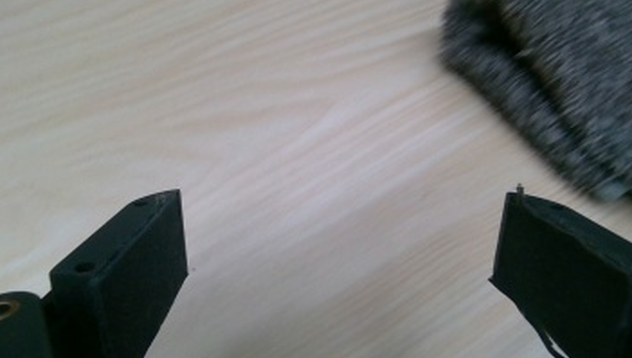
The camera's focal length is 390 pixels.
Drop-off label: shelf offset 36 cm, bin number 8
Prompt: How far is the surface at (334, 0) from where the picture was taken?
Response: 22.0 cm

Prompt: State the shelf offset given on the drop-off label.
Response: The shelf offset is 36 cm.

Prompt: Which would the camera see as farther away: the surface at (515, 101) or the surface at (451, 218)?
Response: The surface at (515, 101)

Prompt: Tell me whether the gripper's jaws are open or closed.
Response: The gripper's jaws are open, with a wide gap between them.

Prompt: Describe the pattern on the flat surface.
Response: Pale wood grain with fine streaks

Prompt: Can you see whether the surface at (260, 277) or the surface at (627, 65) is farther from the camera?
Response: The surface at (627, 65)

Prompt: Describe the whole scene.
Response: A pale, wood-grained surface fills most of the view. A dark grey, fuzzy piece of fabric lies in the upper right corner, and two black gripper jaws reach in from the lower left and lower right.

